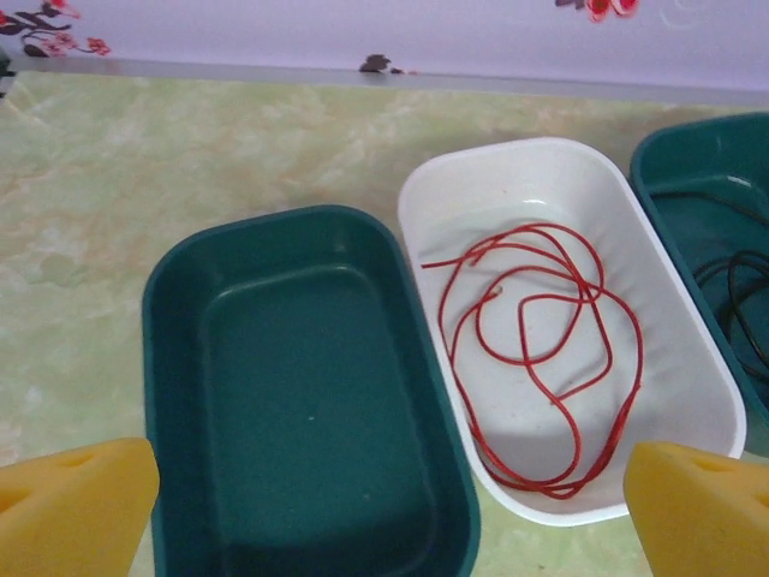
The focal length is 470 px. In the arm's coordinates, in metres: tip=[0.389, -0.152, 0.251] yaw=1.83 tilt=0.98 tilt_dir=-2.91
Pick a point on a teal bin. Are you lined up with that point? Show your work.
Teal bin: at (303, 433)
Where the gripper would land if it went straight down: (377, 497)
Gap right in the image: about -0.050 m
Gap up in the image: about 0.039 m
Image right, in the arm's axes = (cos(yaw), sin(yaw)) = (cos(1.83), sin(1.83)) = (-0.256, 0.967)
Image up, in the arm's axes = (-sin(yaw), cos(yaw)) = (-0.967, -0.256)
Move = gap right * image right + gap up * image up = -0.050 * (-0.256, 0.967) + 0.039 * (-0.967, -0.256) = (-0.025, -0.058) m
New position = tip + move = (0.389, -0.152) + (-0.025, -0.058) = (0.364, -0.210) m
Distance to move = sqrt((-0.025)^2 + (-0.058)^2) = 0.063 m
Lined up (within 0.02 m)? 0.063 >= 0.02, so no
